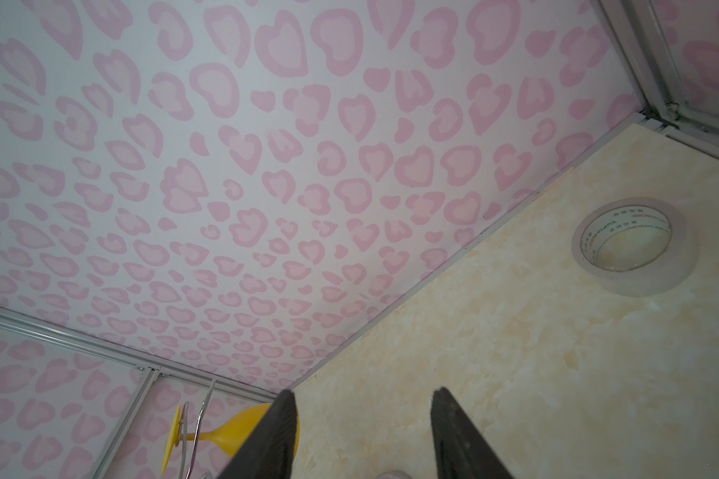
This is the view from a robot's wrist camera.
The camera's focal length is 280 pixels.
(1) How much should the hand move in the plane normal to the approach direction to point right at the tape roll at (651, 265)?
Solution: Aligning the claw with the tape roll at (651, 265) in the gripper frame takes 303 mm to the right and 55 mm down.
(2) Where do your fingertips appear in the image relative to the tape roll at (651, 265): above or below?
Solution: The fingertips appear below the tape roll at (651, 265) in the image.
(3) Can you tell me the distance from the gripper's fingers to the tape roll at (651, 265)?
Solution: Measured from the fingertips, the tape roll is 357 mm away.
